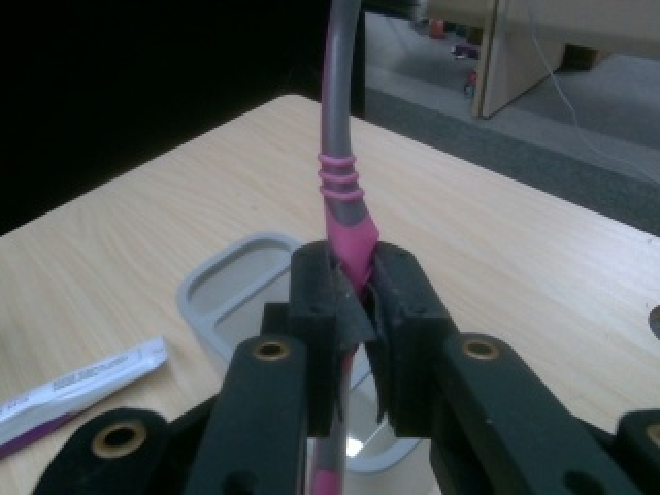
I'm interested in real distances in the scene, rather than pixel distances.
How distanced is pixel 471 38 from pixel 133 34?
1778mm

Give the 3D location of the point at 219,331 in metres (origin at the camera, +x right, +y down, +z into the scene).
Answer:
(-0.057, 0.043, 0.225)

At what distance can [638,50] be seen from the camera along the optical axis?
1309mm

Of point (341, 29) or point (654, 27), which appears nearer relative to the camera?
point (341, 29)

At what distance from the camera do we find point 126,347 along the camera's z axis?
1.168 feet

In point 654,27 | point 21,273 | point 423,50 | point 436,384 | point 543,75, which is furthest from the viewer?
point 423,50

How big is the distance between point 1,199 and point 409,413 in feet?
3.165

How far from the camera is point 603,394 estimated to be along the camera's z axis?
299 millimetres

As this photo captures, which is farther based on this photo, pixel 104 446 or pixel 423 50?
pixel 423 50

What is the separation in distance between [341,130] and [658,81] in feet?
7.397

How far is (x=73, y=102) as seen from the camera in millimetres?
832

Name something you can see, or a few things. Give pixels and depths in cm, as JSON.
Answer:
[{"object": "toothbrush", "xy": [345, 219], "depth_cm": 9.7}, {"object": "toothpaste tube", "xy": [25, 405], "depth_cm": 29.3}, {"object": "cup", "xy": [225, 289], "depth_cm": 25.6}]

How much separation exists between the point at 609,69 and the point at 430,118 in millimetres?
826

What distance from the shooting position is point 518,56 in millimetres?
1693

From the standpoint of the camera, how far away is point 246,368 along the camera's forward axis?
6.7cm

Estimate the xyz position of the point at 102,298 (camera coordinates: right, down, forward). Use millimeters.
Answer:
(-209, 46, 397)

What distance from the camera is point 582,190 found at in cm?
140.8

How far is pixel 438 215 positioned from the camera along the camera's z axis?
43.7 centimetres
